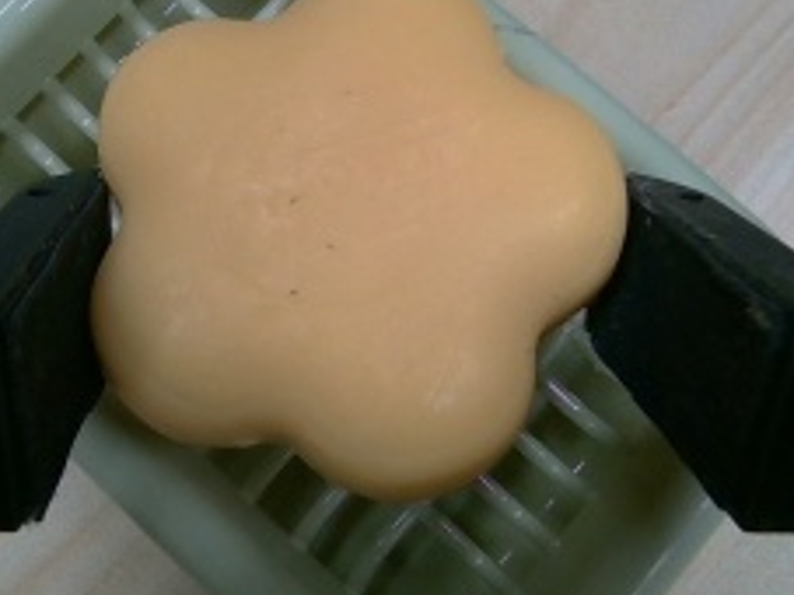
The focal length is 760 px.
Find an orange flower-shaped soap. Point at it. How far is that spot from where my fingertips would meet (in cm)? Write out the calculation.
Where the fingertips would meet: pixel (372, 237), depth ≈ 11.2 cm
Orange flower-shaped soap: pixel (369, 194), depth ≈ 7.7 cm
Forward = object depth - fingertip depth = 7.7 - 11.2 = -3.5 cm
Right of the fingertips ≈ -0.3 cm
Down from the fingertips ≈ -0.5 cm
Total distance = √(forward² + right² + down²) = √((-3.5)² + (-0.3)² + (-0.5)²) = 3.5 cm
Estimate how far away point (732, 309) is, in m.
0.073
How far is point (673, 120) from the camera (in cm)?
13.9
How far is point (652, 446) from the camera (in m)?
0.105
